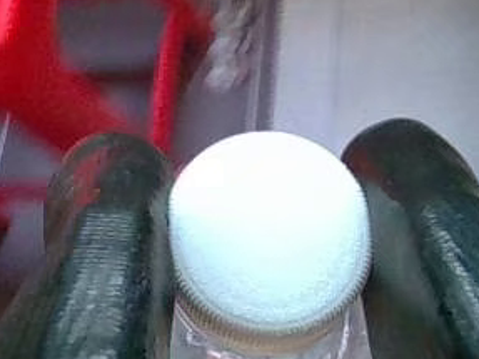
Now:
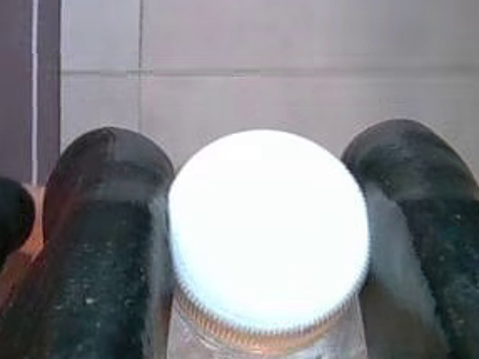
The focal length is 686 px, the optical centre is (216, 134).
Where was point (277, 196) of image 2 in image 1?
moved
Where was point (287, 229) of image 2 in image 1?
moved
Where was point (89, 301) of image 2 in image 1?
on the gripper
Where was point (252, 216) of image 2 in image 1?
moved
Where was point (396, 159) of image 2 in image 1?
on the gripper
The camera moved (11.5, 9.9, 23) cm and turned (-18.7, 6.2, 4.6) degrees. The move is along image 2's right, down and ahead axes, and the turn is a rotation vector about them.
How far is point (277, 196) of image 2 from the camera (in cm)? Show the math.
Same point in image 1: it moved, so can't triangulate
Depth ~ 8.5 cm
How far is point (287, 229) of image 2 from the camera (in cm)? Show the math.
Same point in image 1: it moved, so can't triangulate
Depth ~ 8.3 cm
